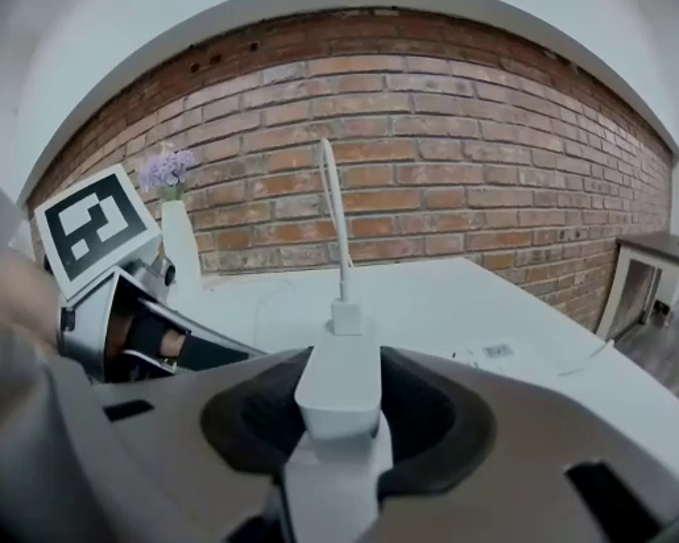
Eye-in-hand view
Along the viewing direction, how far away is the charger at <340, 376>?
0.085m
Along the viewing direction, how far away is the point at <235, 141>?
0.411m
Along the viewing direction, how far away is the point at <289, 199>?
0.455m
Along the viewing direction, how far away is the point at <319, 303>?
0.338m
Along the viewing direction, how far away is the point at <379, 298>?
0.334m
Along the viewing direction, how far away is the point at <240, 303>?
0.359m
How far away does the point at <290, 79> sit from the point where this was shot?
0.355m
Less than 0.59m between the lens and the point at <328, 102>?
Yes
